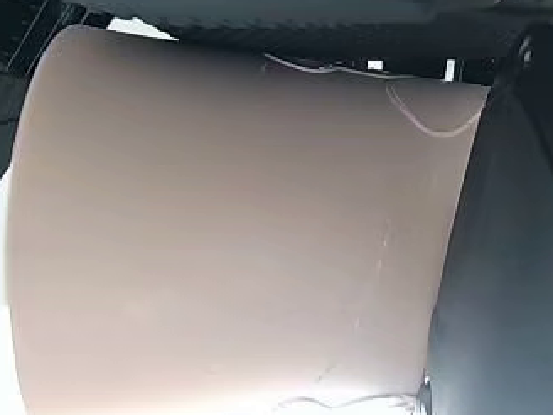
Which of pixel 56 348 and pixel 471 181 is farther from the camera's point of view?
pixel 56 348

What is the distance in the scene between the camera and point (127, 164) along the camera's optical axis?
0.092m

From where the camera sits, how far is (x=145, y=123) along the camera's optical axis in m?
0.093

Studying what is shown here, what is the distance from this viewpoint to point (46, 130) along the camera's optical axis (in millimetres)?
95

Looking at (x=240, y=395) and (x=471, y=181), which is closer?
(x=471, y=181)

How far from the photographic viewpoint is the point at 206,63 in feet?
0.317

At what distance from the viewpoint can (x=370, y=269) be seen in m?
0.083

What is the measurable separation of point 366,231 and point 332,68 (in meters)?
0.032

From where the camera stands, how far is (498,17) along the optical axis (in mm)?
66

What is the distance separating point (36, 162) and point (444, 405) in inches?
3.06

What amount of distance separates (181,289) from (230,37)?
0.144 feet

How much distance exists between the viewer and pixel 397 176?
0.082 meters

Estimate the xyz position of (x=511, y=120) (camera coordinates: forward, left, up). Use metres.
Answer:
(0.058, -0.029, 0.011)

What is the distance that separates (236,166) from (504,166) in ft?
0.145

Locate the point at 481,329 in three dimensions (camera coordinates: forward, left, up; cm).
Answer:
(6.9, -2.8, -1.7)

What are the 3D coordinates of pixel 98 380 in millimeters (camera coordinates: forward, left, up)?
(98, 29, -29)

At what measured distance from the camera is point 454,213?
0.265 ft

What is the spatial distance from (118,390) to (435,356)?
0.178 ft

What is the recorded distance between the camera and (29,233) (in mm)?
95
